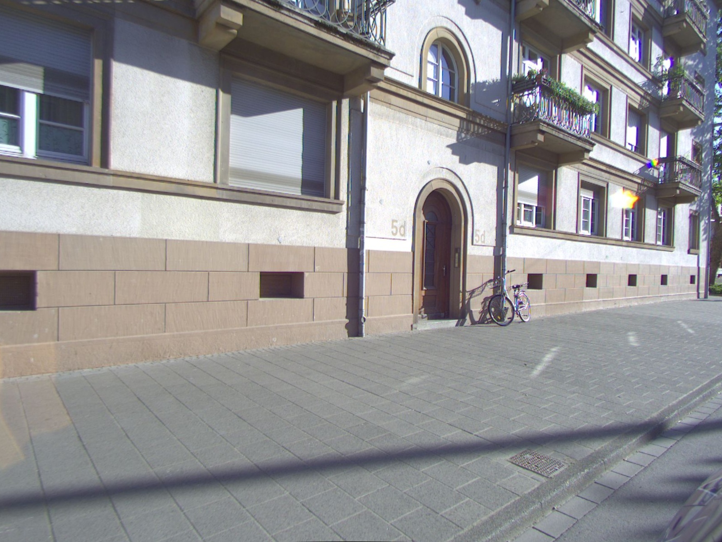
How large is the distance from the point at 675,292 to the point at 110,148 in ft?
73.1

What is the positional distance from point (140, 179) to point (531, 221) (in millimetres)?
10118

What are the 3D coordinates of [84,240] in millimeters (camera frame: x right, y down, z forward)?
(-3314, -356, 5290)

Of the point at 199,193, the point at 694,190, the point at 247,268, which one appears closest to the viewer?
the point at 199,193

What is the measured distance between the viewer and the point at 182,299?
611 centimetres

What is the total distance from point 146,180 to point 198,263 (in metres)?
1.24

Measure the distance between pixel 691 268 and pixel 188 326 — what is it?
23423 mm

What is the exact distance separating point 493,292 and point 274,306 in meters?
6.05

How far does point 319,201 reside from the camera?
7.49 metres

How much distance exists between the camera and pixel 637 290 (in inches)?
672

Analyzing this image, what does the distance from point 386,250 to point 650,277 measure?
561 inches

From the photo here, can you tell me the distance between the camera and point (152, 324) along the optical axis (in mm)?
5866

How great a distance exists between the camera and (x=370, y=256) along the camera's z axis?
327 inches

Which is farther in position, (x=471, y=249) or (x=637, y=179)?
(x=637, y=179)

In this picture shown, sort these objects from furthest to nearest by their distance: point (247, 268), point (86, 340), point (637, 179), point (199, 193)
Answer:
point (637, 179)
point (247, 268)
point (199, 193)
point (86, 340)

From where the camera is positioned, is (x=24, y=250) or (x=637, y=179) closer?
(x=24, y=250)

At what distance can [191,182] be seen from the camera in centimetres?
608

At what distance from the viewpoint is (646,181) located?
1734cm

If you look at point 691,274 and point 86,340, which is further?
point 691,274

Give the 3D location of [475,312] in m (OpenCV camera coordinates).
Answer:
(2.67, 0.92, 10.49)

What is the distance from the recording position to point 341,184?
25.6ft

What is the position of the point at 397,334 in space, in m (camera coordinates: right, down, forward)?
(0.68, 1.13, 8.37)

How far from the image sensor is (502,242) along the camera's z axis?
11119mm
